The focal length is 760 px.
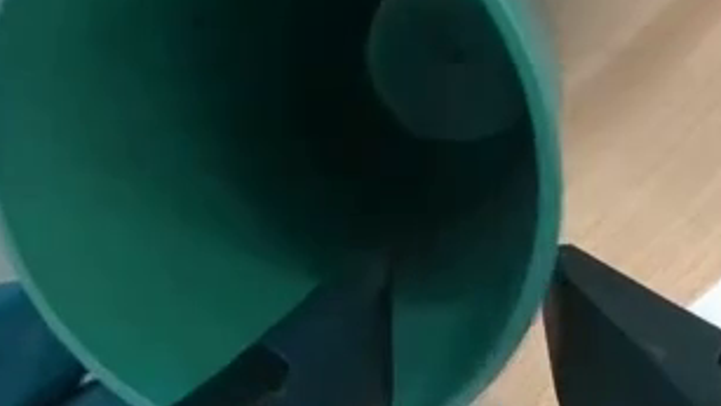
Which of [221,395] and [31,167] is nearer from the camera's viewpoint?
[221,395]

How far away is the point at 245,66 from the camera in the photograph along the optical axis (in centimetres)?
17.5

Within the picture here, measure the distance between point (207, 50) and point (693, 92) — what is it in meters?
0.125

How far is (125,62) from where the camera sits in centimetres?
14.1

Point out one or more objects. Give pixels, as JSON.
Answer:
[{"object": "dark green mug", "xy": [254, 127]}]

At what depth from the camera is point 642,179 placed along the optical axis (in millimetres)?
206

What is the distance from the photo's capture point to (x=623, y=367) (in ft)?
0.247

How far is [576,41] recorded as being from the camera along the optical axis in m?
0.202

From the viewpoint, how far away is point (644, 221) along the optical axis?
210 mm

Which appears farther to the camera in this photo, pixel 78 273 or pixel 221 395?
pixel 78 273

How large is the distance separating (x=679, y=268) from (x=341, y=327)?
159 millimetres

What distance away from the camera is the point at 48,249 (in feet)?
0.407

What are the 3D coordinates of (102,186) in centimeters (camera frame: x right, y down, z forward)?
(-4.5, -0.3, 13.9)

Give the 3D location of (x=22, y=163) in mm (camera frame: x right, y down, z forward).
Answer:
(-52, -6, 122)

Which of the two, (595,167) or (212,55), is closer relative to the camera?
(212,55)

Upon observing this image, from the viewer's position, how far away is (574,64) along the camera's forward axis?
20.4 centimetres

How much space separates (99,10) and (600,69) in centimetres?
13.1
